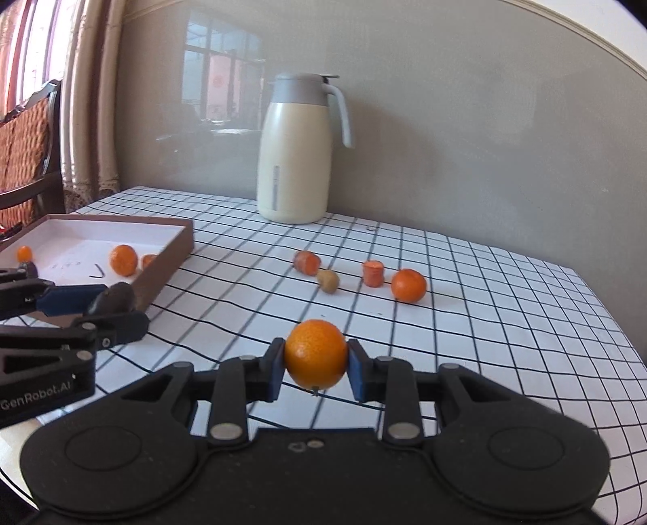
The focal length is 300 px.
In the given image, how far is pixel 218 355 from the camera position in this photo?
25.3 centimetres

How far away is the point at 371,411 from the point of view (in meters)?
0.22

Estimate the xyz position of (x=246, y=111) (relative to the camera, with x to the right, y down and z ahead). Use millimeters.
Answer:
(-157, -365, 590)

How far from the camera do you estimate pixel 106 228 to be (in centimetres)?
40.3

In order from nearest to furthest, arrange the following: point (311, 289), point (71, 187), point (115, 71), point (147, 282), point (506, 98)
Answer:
point (147, 282) → point (311, 289) → point (506, 98) → point (115, 71) → point (71, 187)

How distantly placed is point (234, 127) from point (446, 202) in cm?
49.2

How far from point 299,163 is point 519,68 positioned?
494 millimetres

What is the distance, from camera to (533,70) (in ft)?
1.24

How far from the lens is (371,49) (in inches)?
18.29

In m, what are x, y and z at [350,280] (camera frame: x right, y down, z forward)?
(0.044, 0.007, 0.391)

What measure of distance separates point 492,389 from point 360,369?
4.8cm

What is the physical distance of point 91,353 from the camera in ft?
0.31

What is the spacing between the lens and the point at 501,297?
1.248 feet

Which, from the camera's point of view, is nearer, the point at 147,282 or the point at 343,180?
the point at 147,282

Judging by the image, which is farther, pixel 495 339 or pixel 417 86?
pixel 417 86

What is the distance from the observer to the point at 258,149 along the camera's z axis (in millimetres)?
624

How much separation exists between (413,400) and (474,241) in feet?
1.98

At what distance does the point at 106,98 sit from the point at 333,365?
0.91m

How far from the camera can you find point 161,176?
2.366 feet

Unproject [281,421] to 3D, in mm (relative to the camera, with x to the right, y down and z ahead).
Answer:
(-26, 107, 201)

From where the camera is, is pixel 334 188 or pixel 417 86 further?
pixel 334 188

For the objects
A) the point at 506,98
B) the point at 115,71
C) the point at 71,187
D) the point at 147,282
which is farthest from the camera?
the point at 71,187

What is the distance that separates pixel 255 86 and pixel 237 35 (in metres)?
0.15
